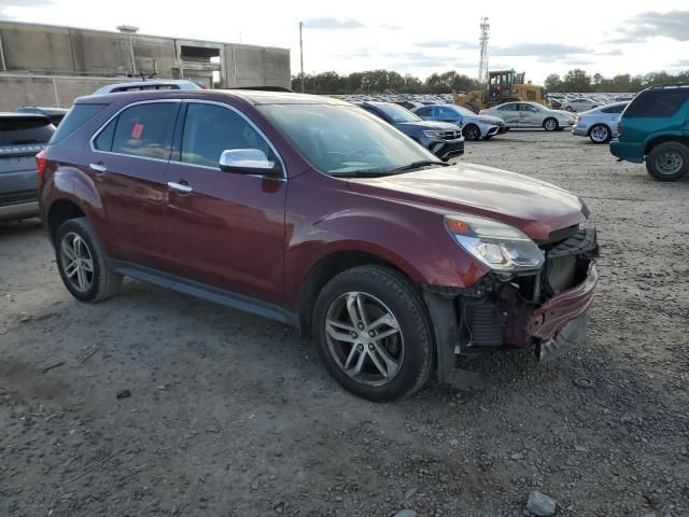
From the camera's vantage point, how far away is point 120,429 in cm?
313

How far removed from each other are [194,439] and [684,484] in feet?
7.95

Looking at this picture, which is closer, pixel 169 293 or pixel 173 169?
pixel 173 169

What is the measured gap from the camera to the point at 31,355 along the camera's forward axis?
4.09 m

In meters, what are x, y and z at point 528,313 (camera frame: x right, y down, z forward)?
(0.97, 0.29, 2.96)

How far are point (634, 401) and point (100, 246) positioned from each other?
4152 mm

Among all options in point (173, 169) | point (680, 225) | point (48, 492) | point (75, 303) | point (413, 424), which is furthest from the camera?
point (680, 225)

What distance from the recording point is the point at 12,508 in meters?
2.54

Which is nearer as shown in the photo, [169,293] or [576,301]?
[576,301]

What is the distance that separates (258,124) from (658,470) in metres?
2.99

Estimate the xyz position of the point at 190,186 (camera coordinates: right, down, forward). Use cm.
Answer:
(-108, -50, 392)

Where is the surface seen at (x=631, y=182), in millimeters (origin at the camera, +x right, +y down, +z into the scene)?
(5779, -1529, 11320)

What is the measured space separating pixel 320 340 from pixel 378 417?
60 centimetres

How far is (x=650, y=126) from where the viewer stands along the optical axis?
1098cm

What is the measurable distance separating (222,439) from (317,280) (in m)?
1.08

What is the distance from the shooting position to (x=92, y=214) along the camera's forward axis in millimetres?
4711

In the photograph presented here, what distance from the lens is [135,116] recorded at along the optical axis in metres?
4.50

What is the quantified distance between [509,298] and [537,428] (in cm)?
74

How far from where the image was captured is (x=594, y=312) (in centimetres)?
461

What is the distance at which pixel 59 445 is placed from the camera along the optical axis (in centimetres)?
300

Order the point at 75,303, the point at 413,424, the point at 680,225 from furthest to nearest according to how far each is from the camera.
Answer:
the point at 680,225
the point at 75,303
the point at 413,424

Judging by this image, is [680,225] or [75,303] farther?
[680,225]

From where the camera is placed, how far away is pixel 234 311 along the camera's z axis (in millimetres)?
4785
